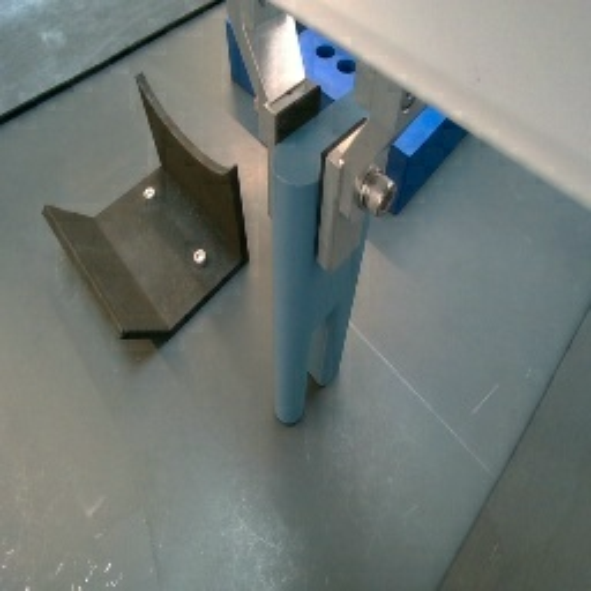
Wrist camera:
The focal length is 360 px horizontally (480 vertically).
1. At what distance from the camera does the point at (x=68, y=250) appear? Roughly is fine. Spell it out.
two hundred fifty-nine millimetres
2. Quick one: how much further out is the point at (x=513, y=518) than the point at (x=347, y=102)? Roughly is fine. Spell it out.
fifty-nine millimetres
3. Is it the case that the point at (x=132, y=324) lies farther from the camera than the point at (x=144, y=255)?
no
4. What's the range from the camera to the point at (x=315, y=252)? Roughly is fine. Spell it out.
one hundred forty-six millimetres
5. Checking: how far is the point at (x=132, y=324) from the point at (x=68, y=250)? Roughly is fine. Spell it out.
seventy millimetres
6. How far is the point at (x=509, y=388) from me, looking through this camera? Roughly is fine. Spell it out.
two hundred forty-eight millimetres
